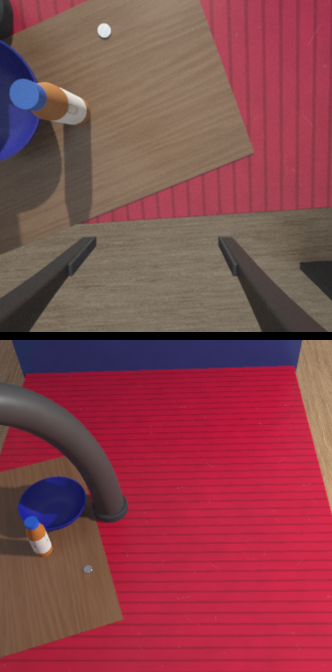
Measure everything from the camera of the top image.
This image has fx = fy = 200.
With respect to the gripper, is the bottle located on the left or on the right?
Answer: left
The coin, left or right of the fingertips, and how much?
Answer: 9.4 cm to the left
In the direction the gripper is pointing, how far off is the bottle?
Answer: 10.3 cm
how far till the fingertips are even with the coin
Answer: 19.3 cm
